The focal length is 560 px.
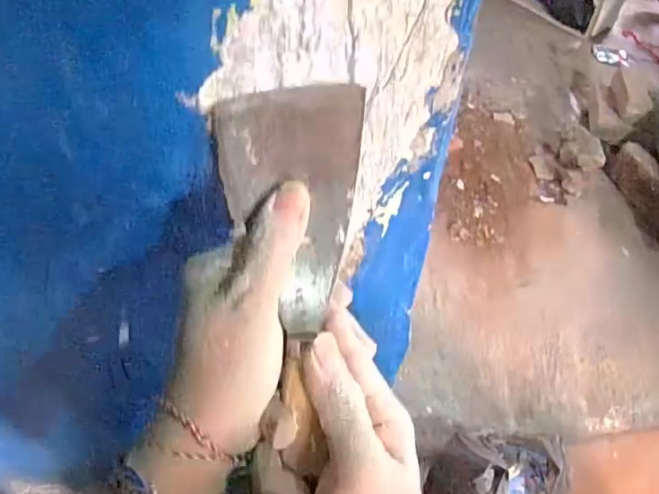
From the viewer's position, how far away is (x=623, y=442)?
819 millimetres

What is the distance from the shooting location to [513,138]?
49.83 inches

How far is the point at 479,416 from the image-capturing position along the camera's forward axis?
83.3 cm

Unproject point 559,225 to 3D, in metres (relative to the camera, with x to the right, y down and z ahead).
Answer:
(0.484, -0.058, 1.104)

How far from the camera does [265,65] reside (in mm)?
244

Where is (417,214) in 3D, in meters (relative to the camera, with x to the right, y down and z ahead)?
(0.054, -0.021, 0.341)

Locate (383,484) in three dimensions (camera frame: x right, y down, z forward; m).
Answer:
(0.023, 0.097, 0.213)

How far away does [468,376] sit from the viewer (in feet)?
2.845

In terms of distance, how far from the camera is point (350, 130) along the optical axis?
25.4cm

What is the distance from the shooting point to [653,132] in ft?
3.946

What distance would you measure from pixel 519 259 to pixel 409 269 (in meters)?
0.710

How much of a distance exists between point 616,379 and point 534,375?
17.3 centimetres

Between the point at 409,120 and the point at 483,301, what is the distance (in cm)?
73.6

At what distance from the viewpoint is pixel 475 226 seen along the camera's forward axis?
1.063 meters

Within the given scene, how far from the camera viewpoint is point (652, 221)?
108.6 centimetres
